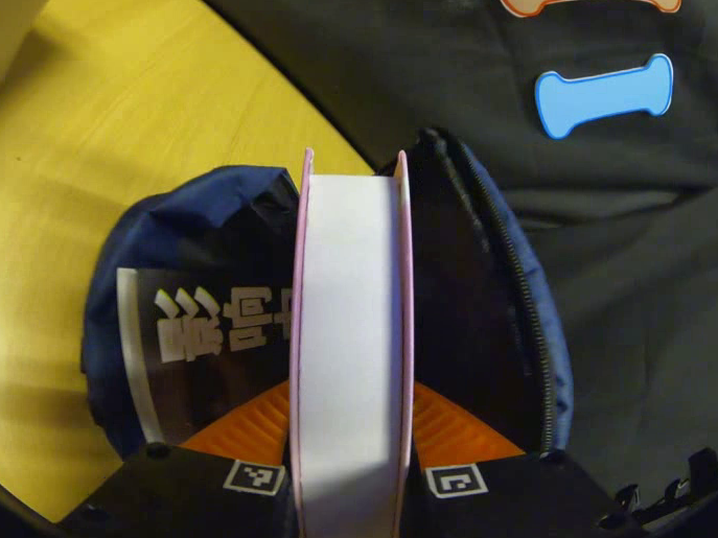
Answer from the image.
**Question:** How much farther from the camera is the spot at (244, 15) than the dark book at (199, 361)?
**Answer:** About 10.1 cm.

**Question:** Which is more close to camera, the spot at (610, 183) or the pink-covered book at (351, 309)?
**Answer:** The pink-covered book at (351, 309).

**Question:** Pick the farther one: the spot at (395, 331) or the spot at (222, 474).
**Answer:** The spot at (395, 331).

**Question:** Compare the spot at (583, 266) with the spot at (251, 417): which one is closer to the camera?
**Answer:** The spot at (251, 417).

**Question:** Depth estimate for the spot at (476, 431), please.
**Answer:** About 9.6 cm.

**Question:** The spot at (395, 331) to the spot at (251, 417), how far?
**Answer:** About 6.3 cm.

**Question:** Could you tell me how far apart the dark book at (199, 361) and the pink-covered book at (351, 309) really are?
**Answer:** About 13.4 cm.

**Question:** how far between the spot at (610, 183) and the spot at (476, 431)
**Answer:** About 54.7 cm.

